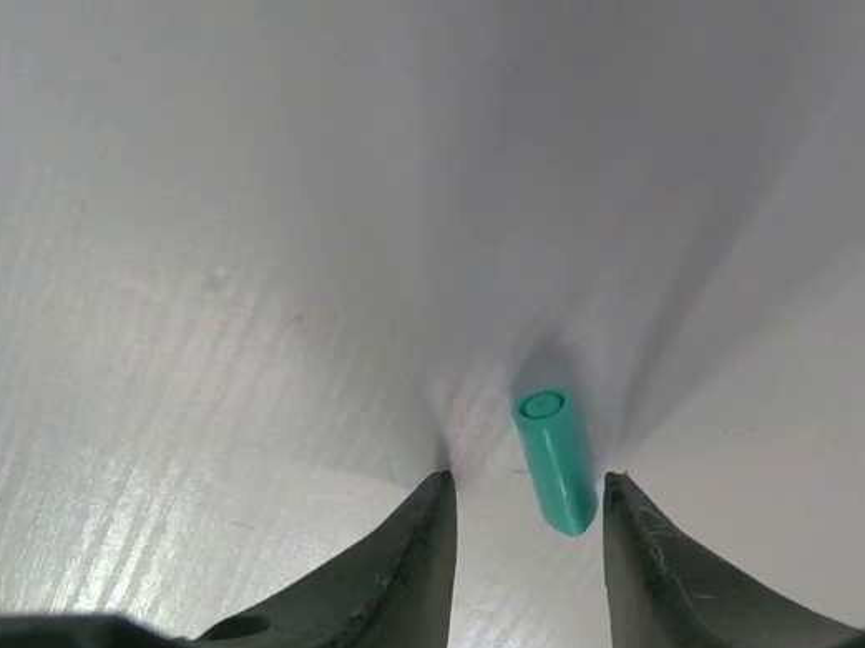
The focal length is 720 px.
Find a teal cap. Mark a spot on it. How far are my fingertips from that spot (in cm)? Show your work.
Where the fingertips would meet: at (529, 487), depth ≈ 14.9 cm
Teal cap: at (545, 411), depth ≈ 14.0 cm
Ahead = object depth − fingertip depth = 14.0 − 14.9 = -0.9 cm
Right of the fingertips ≈ 0.3 cm
Down from the fingertips ≈ -1.6 cm
Total distance = √(ahead² + right² + down²) = √((-0.9)² + 0.3² + (-1.6)²) = 1.9 cm
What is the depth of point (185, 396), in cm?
12.8
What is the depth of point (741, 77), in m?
0.117
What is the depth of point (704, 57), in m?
0.114
